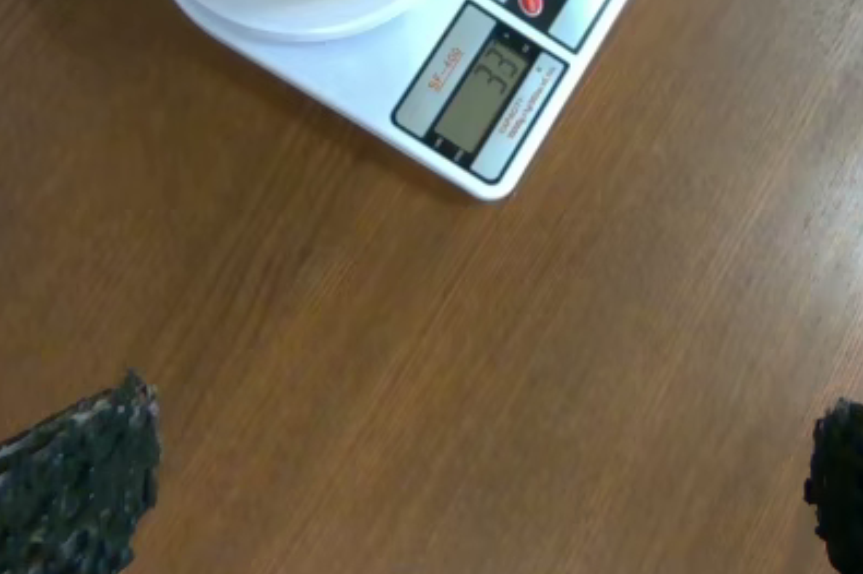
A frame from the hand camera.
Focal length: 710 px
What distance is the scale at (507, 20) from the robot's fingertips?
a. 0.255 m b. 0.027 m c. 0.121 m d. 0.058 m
a
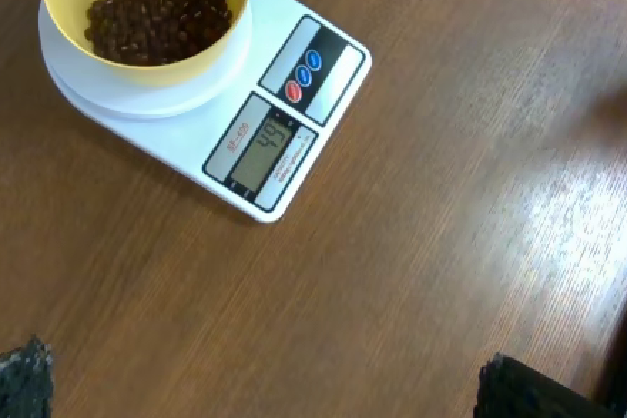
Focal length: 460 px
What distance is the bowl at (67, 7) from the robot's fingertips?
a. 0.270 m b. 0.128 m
a
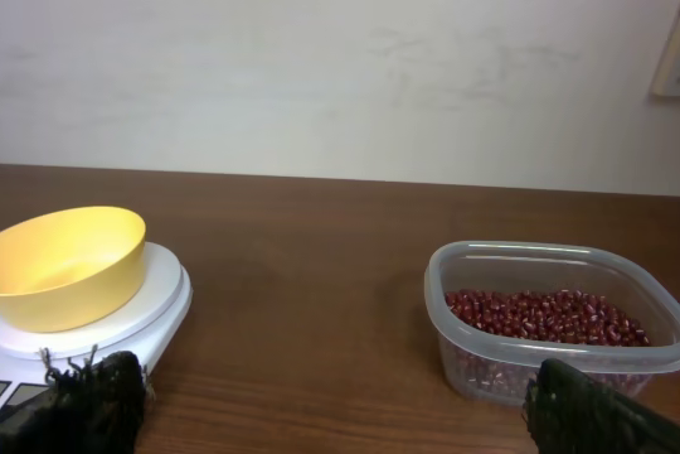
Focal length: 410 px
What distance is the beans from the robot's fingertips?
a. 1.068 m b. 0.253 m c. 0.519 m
b
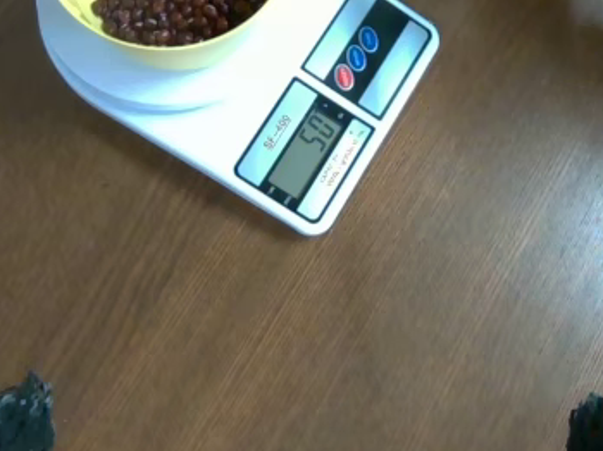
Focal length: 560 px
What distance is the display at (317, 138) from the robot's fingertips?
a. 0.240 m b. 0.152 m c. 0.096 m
a
